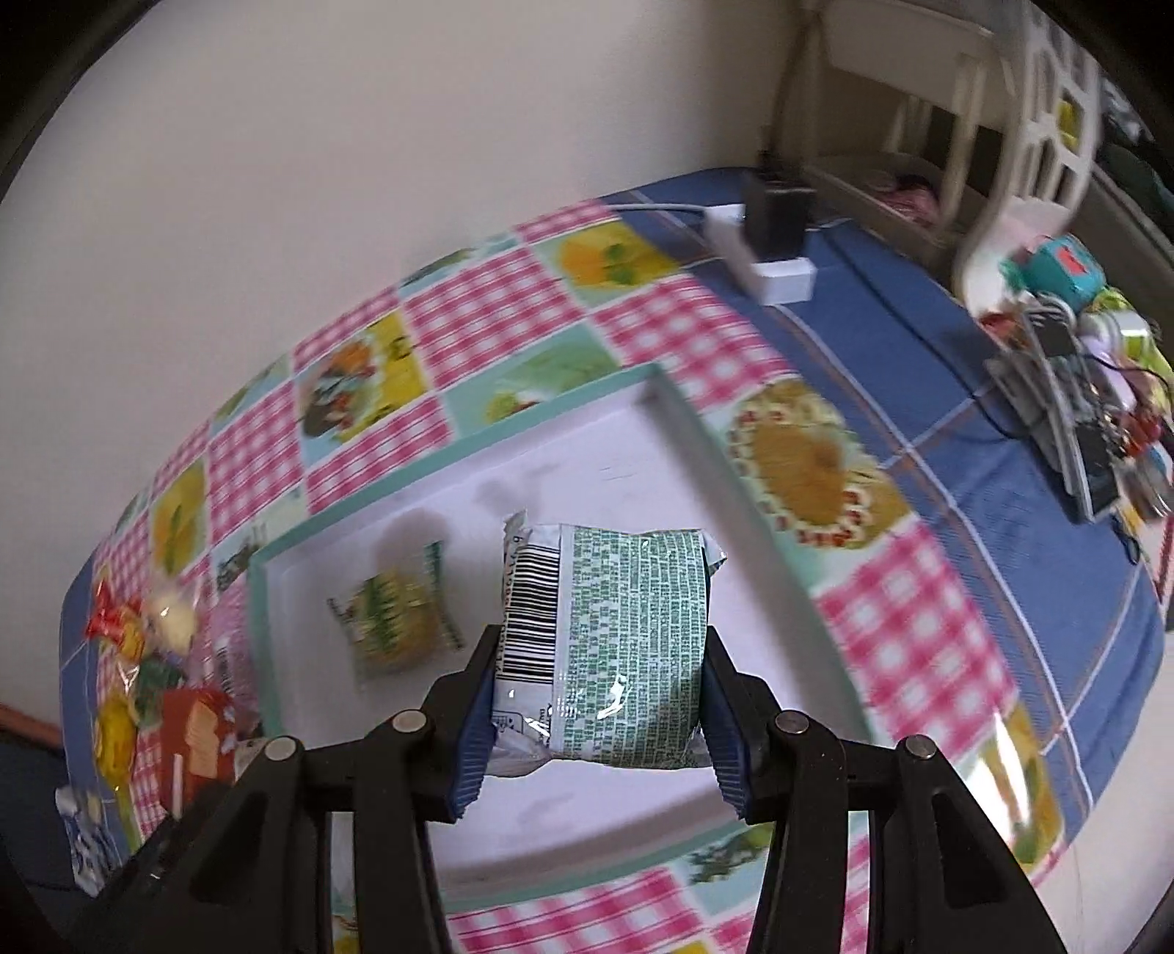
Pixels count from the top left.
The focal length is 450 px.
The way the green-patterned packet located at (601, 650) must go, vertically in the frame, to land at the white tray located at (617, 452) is up.
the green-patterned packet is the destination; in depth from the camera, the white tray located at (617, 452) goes closer
